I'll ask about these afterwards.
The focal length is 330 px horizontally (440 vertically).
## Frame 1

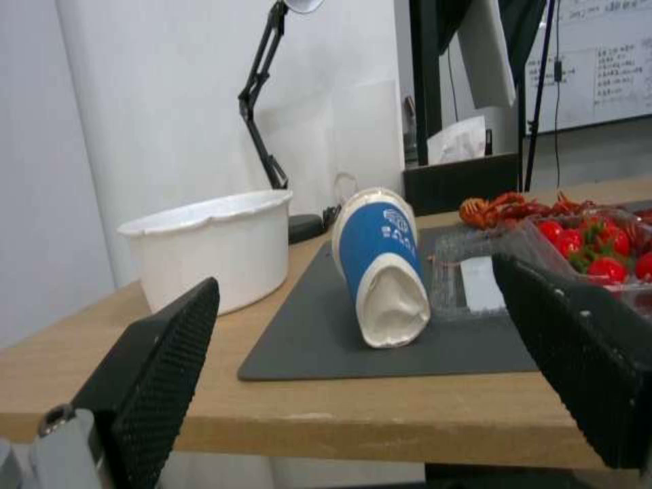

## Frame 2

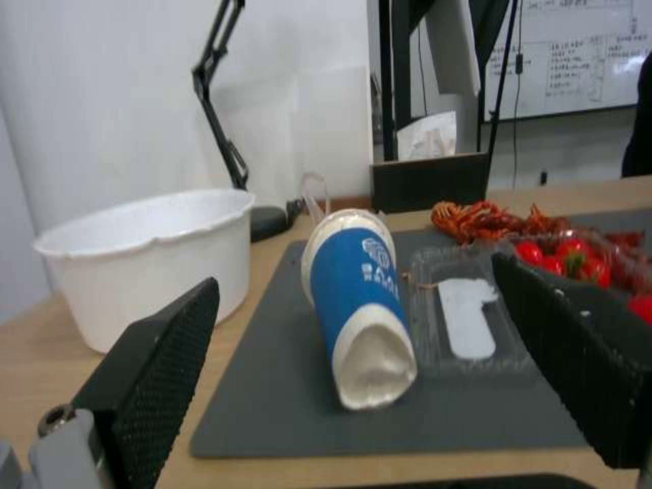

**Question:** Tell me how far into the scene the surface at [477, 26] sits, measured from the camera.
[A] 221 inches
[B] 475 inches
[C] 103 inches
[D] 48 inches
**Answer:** [D]

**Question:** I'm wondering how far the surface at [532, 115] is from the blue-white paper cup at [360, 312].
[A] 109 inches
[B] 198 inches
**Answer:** [A]

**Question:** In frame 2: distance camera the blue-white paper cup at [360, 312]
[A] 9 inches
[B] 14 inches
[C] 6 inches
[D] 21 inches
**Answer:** [A]

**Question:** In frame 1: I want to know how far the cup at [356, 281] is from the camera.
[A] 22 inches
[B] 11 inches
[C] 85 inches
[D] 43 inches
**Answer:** [B]

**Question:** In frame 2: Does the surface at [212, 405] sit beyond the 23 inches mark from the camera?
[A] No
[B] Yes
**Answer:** [A]

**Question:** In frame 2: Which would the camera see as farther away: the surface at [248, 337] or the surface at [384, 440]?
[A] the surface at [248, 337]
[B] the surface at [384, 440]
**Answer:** [A]

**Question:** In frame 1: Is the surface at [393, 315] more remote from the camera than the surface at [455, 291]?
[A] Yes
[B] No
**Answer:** [B]

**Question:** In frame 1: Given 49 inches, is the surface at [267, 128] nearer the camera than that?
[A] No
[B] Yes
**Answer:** [B]

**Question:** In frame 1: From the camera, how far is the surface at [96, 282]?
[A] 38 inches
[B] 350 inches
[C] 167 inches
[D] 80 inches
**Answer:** [A]

